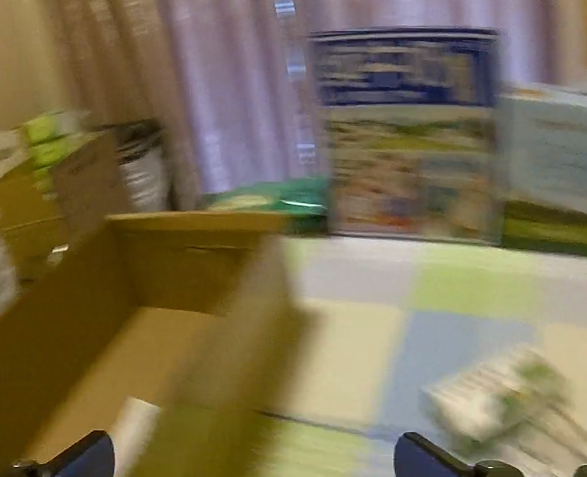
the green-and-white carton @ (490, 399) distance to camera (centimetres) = 33.4
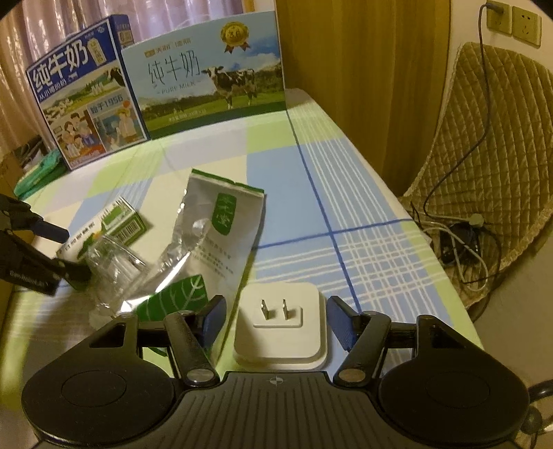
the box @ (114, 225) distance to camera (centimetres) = 24.4
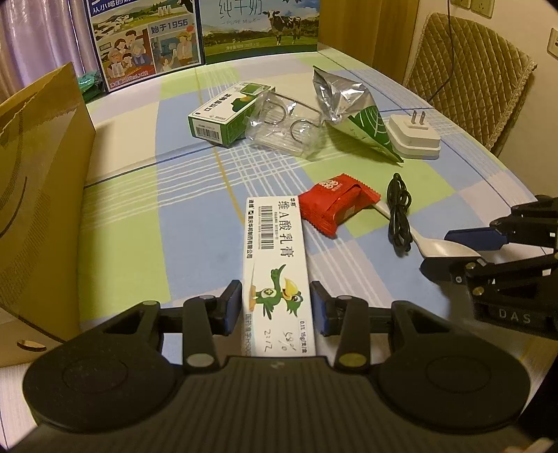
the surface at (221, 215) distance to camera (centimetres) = 21.9
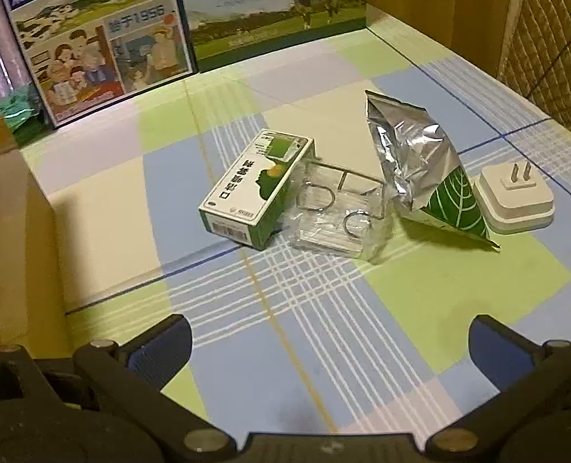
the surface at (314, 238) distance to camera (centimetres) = 34.1
